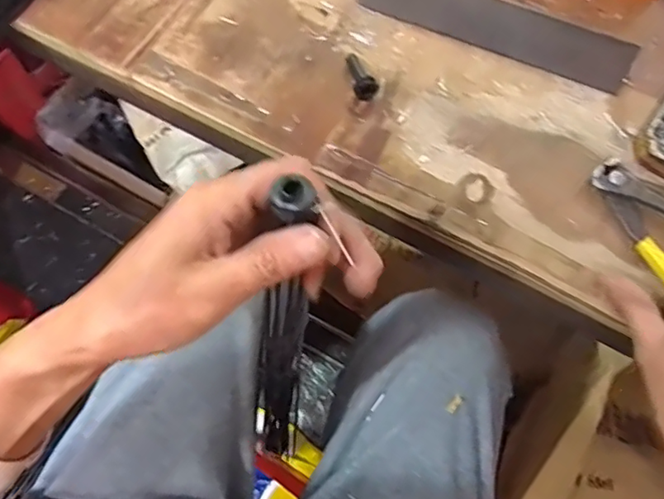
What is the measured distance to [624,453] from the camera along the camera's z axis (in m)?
0.827

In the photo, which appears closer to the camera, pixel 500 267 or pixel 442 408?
pixel 500 267

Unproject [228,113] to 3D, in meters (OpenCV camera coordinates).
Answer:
(-0.080, -0.104, 0.424)

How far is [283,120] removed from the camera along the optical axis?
421 mm

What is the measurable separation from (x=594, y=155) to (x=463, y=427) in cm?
24.5

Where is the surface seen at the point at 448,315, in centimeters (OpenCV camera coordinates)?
(10.8, 6.0, 51.8)

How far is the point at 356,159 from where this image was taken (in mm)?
413

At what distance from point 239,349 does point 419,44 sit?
0.288m

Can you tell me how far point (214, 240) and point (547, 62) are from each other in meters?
0.332

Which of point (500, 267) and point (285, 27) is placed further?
point (285, 27)

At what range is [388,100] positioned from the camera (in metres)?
0.428

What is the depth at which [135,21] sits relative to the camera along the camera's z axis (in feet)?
1.479

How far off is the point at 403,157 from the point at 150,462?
0.301 metres

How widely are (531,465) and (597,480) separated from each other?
0.584 ft

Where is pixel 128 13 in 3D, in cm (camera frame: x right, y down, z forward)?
(-16.8, -19.4, 45.3)

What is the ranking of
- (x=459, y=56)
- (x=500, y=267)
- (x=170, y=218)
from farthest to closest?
(x=459, y=56) > (x=500, y=267) > (x=170, y=218)

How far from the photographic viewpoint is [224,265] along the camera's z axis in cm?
23.9

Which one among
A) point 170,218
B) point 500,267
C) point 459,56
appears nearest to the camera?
point 170,218

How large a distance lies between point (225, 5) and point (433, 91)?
0.608 feet

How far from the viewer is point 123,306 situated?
0.790 feet

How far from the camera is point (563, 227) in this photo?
0.396 meters

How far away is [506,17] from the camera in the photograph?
0.437 metres
